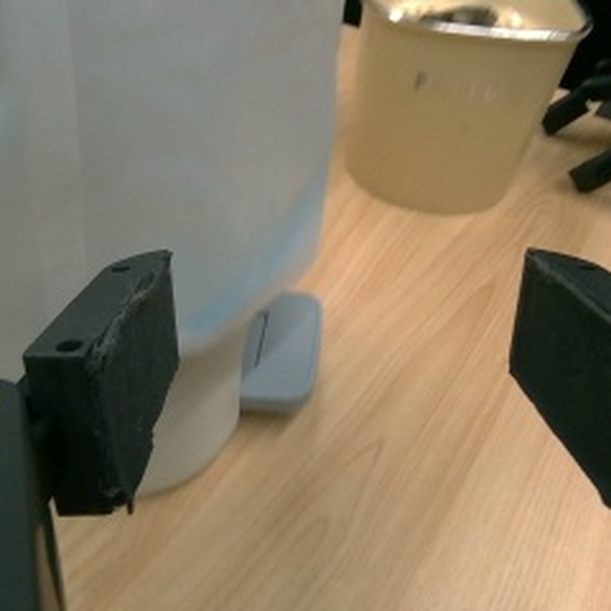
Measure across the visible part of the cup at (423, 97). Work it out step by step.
Real size ≈ 12.6 cm
Opposite edges: (354, 90), (543, 111)
Apparent size = √((543 - 354)² + (111 - 90)²) = 190 px
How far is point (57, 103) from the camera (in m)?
0.099
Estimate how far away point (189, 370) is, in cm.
19.0
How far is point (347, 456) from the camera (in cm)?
26.6
